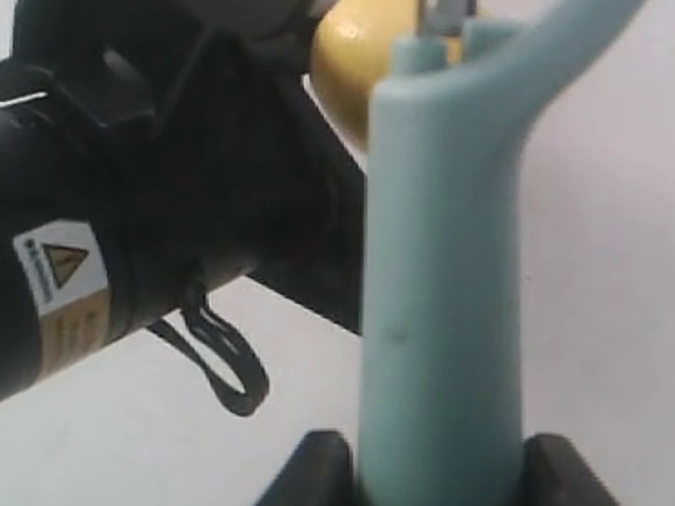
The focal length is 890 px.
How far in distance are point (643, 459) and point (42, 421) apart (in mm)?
226

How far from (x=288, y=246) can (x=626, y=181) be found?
0.519 ft

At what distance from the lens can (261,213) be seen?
0.21 m

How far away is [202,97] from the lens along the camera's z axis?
0.638 ft

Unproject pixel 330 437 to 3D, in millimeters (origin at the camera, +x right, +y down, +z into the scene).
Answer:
(-1, 24, 116)

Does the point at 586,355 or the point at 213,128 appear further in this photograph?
the point at 586,355

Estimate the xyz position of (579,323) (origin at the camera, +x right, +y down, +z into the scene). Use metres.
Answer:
(0.088, 0.026, 0.320)

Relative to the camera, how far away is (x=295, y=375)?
34.0 cm

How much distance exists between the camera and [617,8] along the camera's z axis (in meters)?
0.10

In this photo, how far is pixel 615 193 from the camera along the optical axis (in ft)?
1.05

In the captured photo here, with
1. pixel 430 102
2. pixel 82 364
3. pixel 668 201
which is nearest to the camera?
pixel 430 102

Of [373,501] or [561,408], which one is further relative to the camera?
[561,408]

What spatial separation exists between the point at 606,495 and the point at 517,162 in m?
0.04

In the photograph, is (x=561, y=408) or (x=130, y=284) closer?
(x=130, y=284)

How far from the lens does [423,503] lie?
0.326ft

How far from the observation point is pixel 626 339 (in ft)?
1.03

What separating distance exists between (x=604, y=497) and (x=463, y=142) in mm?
42

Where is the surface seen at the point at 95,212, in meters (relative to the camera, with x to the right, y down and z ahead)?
(-0.049, -0.008, 0.188)

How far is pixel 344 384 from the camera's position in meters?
0.34

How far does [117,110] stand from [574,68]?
11.8 cm

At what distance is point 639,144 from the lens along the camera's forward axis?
32.1 centimetres

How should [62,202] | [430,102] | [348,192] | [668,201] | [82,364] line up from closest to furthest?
[430,102], [62,202], [348,192], [668,201], [82,364]
